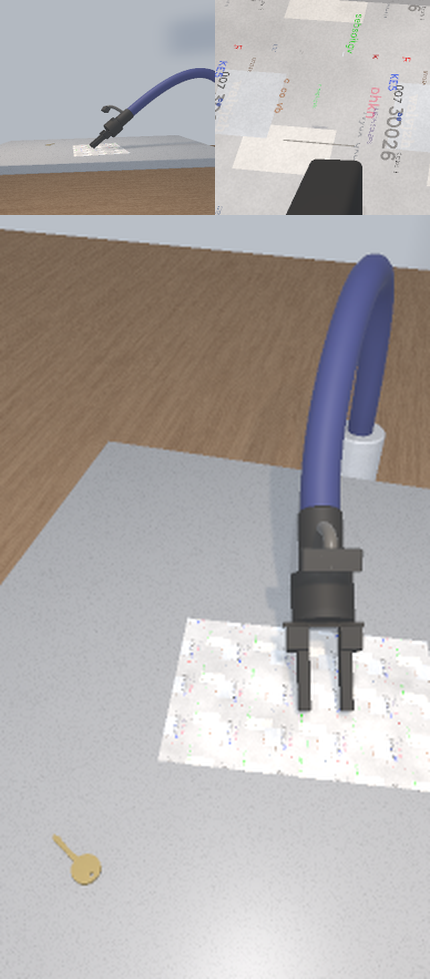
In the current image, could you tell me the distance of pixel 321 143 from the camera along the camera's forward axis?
7.09 inches

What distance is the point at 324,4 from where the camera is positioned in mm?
209

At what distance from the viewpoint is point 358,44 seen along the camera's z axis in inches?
7.76

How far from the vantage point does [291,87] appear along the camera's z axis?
0.633ft

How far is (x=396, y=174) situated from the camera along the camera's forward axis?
17.0cm
